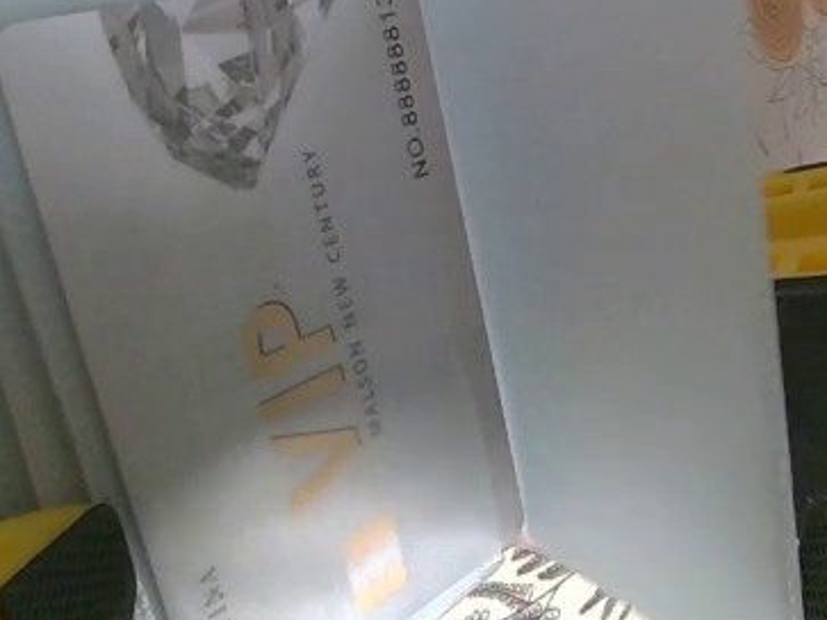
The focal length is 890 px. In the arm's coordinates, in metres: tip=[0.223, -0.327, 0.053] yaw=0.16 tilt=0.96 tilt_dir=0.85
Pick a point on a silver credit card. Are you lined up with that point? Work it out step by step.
Silver credit card: at (256, 400)
Going straight down, the gripper lands at: (309, 508)
Offset right in the image ≈ -0.009 m
Offset up in the image ≈ 0.014 m
Image right, in the arm's axes = (cos(yaw), sin(yaw)) = (cos(0.16), sin(0.16)) = (0.987, 0.159)
Image up, in the arm's axes = (-sin(yaw), cos(yaw)) = (-0.159, 0.987)
Move = offset right × image right + offset up × image up = -0.009 × (0.987, 0.159) + 0.014 × (-0.159, 0.987) = (-0.011, 0.012) m
Target = tip + move = (0.223, -0.327) + (-0.011, 0.012) = (0.212, -0.315) m
Length of the move = √((-0.011)² + 0.012²) = 0.016 m
Lined up (within 0.02 m)? 0.016 < 0.02, so yes
